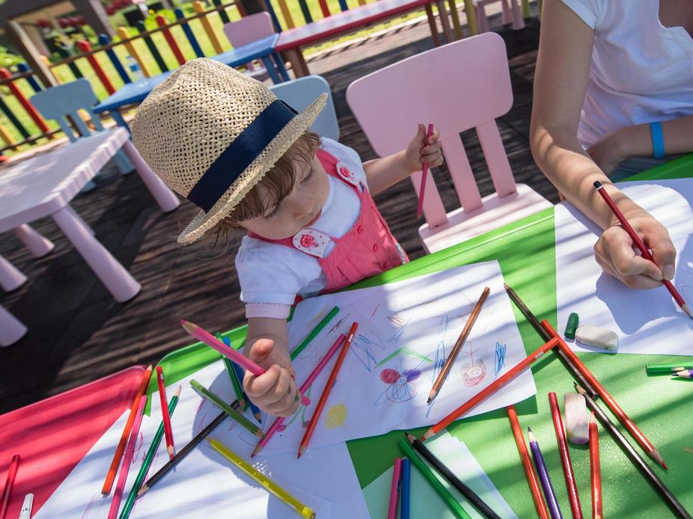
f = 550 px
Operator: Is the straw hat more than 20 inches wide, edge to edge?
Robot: No.
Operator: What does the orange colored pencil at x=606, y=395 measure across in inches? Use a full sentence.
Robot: In reality, the orange colored pencil at x=606, y=395 is 0.3 inches wide.
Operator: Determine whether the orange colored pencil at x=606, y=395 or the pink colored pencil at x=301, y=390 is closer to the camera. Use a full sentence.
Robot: Of the orange colored pencil at x=606, y=395 and the pink colored pencil at x=301, y=390, the one in front from the camera's view is the orange colored pencil.
